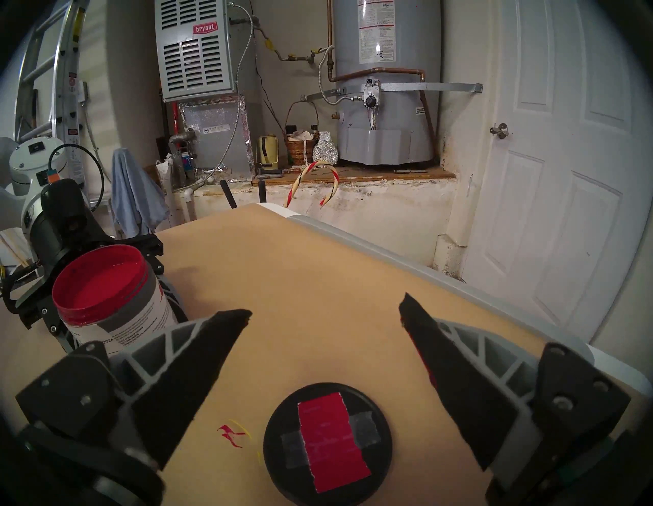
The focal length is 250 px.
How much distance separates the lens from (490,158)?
1091 millimetres

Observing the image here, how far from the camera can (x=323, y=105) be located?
1571 mm

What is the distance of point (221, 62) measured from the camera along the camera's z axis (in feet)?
3.27

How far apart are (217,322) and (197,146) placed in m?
1.52

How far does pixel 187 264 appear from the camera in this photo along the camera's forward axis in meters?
0.30

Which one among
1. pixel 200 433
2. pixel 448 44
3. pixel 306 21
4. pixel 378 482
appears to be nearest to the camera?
pixel 378 482

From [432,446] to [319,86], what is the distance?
183.6 cm

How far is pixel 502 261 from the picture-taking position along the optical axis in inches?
42.41

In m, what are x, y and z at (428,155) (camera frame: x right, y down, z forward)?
(0.636, -0.551, 1.435)

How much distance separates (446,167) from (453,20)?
2.769 ft

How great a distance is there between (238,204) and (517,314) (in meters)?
1.27

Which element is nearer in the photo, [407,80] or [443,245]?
[407,80]

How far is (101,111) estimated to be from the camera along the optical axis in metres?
1.01

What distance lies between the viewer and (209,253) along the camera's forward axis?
1.051 ft

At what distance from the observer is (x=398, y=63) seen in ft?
3.76

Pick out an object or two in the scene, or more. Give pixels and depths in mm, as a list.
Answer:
- jar [109,293]: 127 mm
- black lid [329,442]: 125 mm

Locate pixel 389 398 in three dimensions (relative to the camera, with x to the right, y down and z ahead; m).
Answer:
(0.044, 0.101, 0.154)

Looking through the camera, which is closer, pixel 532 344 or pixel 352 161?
pixel 532 344
